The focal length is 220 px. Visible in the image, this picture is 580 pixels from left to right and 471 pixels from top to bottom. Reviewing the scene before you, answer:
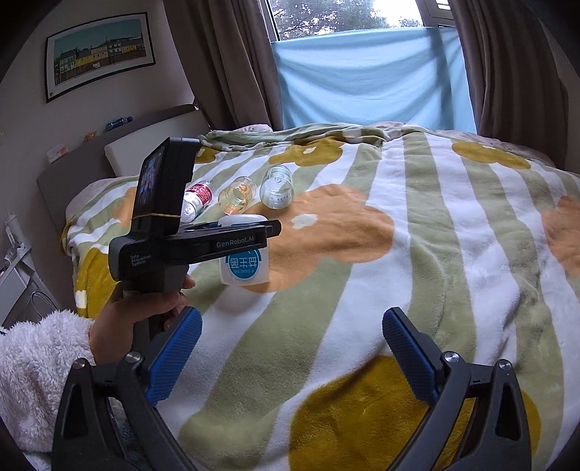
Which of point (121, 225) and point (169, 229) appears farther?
point (121, 225)

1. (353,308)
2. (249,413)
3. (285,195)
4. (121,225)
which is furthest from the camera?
(121,225)

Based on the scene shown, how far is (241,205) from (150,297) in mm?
306

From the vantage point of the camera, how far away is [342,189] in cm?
42.8

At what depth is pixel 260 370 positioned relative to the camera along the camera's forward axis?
6.71 inches

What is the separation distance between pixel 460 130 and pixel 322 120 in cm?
78.0

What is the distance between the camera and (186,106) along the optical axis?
1.10 metres

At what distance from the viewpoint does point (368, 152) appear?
55.1cm

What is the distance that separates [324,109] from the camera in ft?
3.50

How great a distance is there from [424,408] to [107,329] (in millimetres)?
242

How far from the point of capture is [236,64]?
0.86 meters

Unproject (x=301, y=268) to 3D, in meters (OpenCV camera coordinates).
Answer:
(0.013, 0.025, 0.269)

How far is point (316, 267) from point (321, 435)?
0.603 ft

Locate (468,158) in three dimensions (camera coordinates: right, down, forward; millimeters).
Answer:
(417, -208, 365)

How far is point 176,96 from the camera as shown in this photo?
3.492 feet

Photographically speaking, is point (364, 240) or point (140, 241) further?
point (364, 240)

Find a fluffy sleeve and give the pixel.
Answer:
(39, 366)

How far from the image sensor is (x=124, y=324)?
0.13 metres
